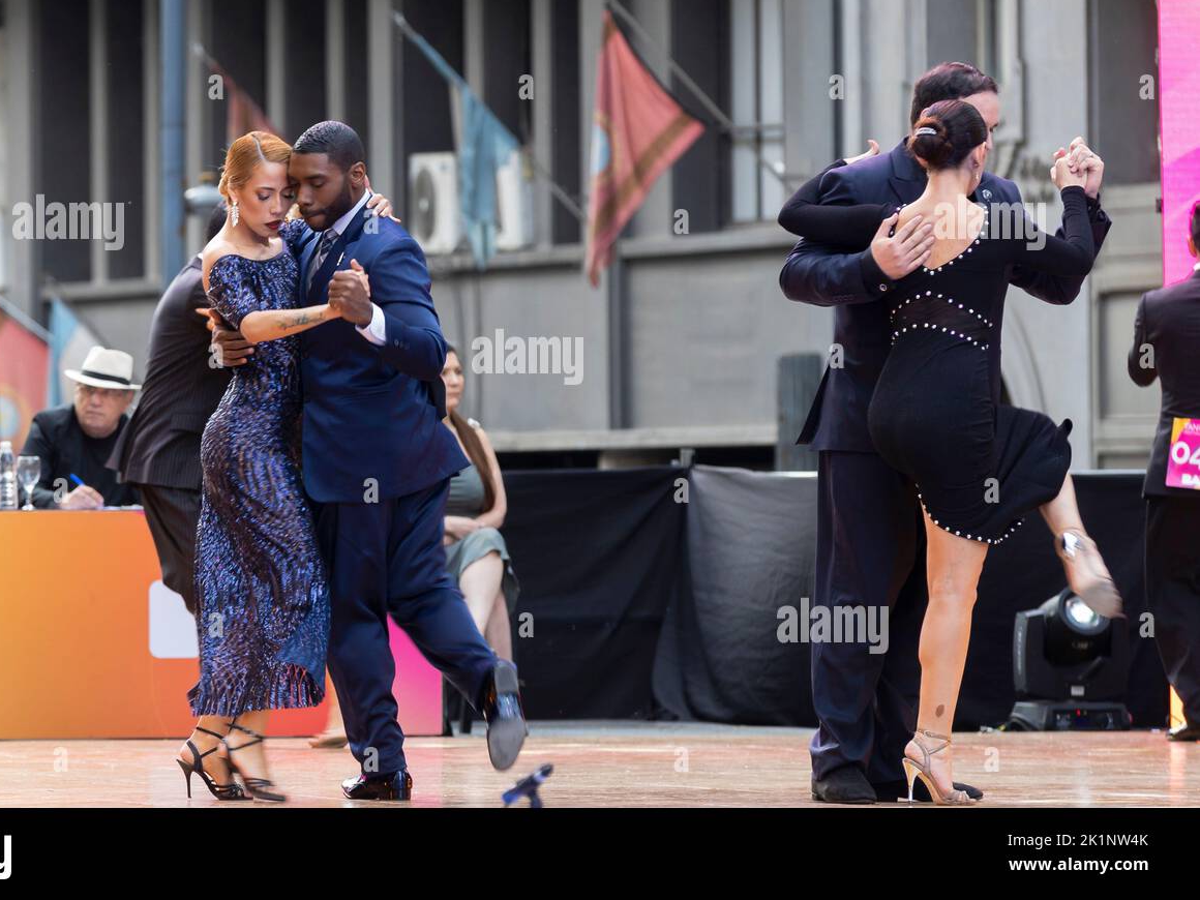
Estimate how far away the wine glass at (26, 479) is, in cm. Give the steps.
Edge pixels: (28, 455), (28, 510)
Real span ~ 25.6 cm
Span in pixels = 510 - 455 = 55 px
Focal length ~ 2360 px
Depth = focal length * real span / span in pixels = 2360 * 25.6 / 55 = 1098.5 cm
